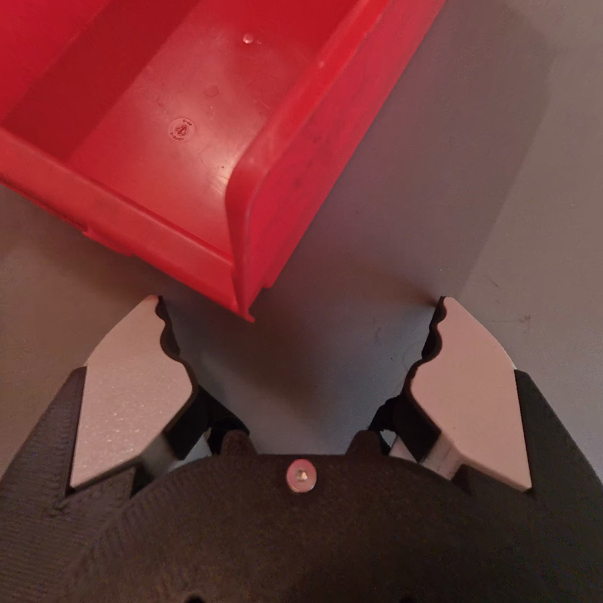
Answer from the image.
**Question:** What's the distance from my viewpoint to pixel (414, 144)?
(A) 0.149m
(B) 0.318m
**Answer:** (A) 0.149m

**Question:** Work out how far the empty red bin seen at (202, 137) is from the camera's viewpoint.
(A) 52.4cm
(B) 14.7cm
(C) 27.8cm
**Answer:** (B) 14.7cm

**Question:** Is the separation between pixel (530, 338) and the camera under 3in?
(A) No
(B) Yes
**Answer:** (A) No

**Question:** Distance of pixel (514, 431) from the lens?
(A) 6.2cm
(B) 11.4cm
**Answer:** (A) 6.2cm

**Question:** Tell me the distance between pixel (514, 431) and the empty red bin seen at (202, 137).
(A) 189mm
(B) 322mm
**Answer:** (A) 189mm

